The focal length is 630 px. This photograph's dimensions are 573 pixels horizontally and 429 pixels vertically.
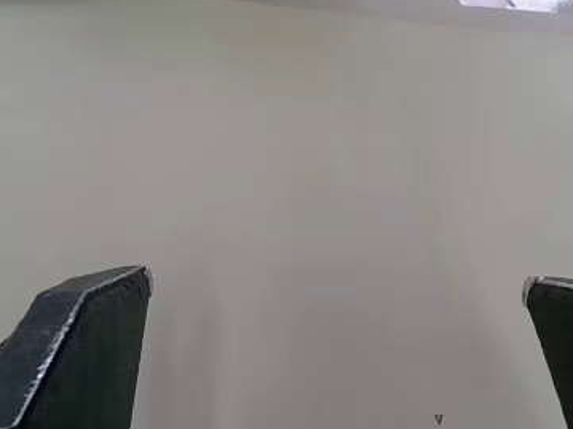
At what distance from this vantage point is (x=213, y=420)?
0.393 feet

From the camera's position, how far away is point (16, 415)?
0.190 ft

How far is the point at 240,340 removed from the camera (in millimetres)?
133

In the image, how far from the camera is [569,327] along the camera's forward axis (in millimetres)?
88

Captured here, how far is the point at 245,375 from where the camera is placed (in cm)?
12.7
